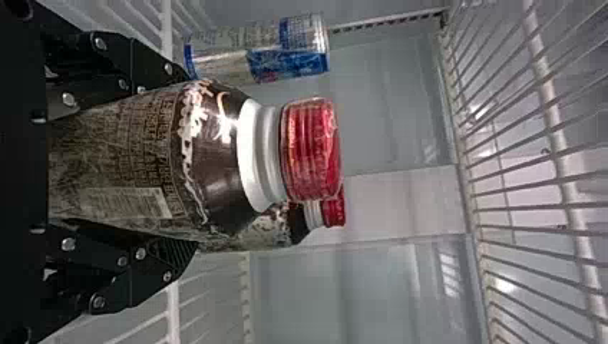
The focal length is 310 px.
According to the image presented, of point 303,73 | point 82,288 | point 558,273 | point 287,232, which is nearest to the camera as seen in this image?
point 82,288

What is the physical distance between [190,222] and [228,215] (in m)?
0.014

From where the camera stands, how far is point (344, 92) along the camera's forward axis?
1.397 feet

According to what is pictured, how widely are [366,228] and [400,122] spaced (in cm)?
14.6

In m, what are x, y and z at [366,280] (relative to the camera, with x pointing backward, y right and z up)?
(-0.391, 0.072, -0.138)

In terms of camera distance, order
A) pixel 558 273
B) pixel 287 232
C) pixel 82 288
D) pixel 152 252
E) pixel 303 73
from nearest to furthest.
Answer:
pixel 82 288 < pixel 152 252 < pixel 287 232 < pixel 303 73 < pixel 558 273

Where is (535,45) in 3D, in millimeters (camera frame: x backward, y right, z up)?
(-214, 157, 87)

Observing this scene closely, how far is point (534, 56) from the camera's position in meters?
0.215

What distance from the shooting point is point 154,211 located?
11.6cm

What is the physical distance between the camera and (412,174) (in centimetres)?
38.2

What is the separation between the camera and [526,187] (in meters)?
0.241

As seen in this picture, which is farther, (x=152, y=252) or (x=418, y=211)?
(x=418, y=211)

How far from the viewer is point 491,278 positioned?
13.36 inches

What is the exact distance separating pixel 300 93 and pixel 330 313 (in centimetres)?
29.4

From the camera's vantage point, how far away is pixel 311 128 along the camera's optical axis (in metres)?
0.110

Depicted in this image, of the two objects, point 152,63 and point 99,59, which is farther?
point 152,63

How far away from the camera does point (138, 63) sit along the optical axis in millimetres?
136

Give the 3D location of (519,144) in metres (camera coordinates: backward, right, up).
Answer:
(-0.244, 0.166, 0.021)

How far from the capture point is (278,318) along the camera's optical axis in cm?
40.0

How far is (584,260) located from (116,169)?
25.6 centimetres

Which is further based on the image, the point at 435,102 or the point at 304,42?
the point at 435,102

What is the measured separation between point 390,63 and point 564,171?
10.63 inches

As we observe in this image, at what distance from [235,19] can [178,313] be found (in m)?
0.316
